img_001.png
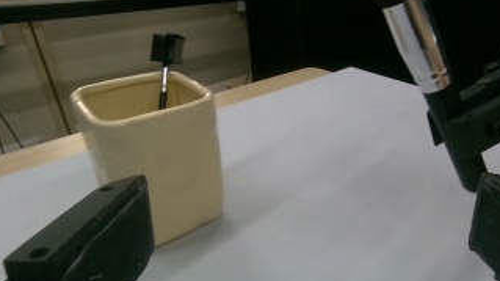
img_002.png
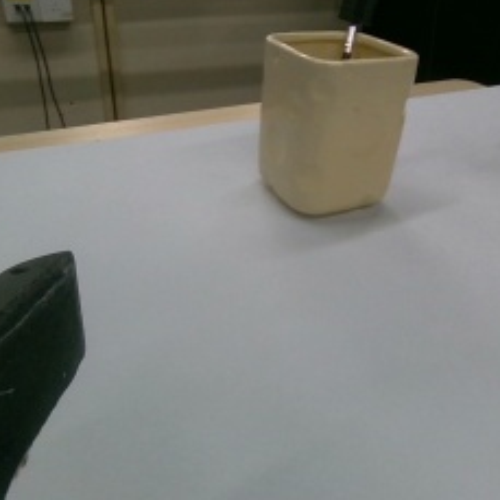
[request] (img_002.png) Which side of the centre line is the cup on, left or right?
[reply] right
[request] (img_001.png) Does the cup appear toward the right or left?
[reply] left
